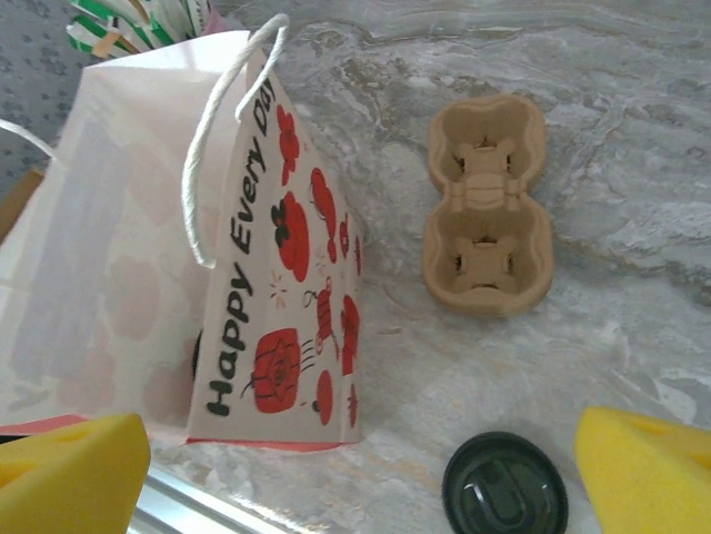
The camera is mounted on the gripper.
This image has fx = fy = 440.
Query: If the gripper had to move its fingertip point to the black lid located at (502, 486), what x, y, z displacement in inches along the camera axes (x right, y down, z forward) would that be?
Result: (4.1, 4.8, 8.6)
